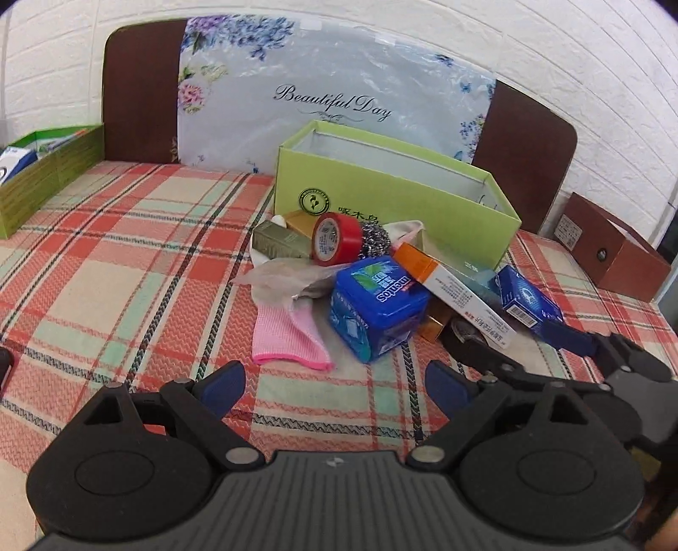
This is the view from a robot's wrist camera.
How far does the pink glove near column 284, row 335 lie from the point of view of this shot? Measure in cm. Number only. 23.3
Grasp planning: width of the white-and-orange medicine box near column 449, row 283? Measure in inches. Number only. 0.8
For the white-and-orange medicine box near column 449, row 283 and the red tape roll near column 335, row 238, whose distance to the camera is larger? red tape roll
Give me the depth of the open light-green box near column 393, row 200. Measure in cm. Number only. 32.1
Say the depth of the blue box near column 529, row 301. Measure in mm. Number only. 285
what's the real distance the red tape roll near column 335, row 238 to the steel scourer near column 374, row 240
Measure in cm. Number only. 4.0
